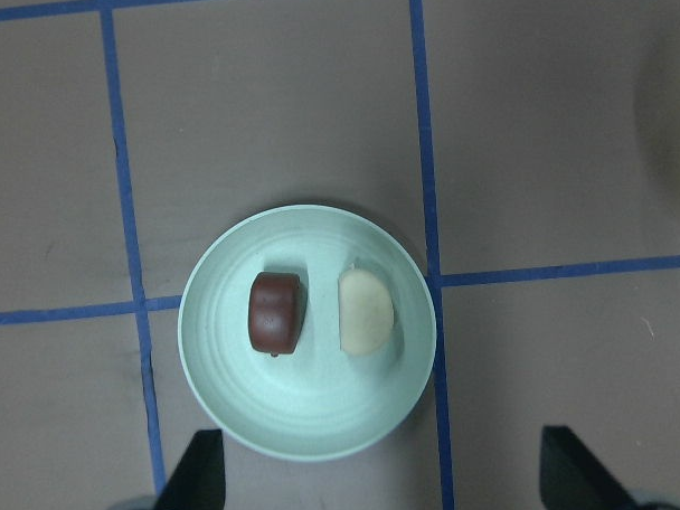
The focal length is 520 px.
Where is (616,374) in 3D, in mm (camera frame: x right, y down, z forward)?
(228, 98, 427)

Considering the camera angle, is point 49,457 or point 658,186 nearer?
point 658,186

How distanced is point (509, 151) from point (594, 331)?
0.536ft

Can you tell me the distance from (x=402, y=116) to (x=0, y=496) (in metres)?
0.474

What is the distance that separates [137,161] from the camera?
0.418 meters

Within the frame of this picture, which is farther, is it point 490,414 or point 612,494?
point 490,414

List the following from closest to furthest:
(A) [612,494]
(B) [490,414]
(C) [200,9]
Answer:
1. (A) [612,494]
2. (C) [200,9]
3. (B) [490,414]

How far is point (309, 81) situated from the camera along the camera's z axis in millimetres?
408

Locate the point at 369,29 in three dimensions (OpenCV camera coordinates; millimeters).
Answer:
(23, -176, 403)

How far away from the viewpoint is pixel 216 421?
41.1cm

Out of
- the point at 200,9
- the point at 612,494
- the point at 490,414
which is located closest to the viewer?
the point at 612,494

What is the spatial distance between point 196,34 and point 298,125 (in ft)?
0.352

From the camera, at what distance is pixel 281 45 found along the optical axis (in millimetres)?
406

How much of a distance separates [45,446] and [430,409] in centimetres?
33.1

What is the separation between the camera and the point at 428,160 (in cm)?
41.2

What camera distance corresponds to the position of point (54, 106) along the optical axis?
1.362 feet

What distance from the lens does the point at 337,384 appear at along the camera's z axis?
43.1 cm

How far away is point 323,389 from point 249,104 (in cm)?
24.0

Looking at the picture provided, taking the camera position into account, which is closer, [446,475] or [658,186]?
[658,186]

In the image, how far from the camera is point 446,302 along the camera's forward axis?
1.393 feet

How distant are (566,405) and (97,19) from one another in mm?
492

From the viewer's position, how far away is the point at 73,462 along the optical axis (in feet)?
1.463

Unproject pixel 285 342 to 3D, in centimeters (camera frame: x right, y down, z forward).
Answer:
(-4.1, 6.6, 39.1)
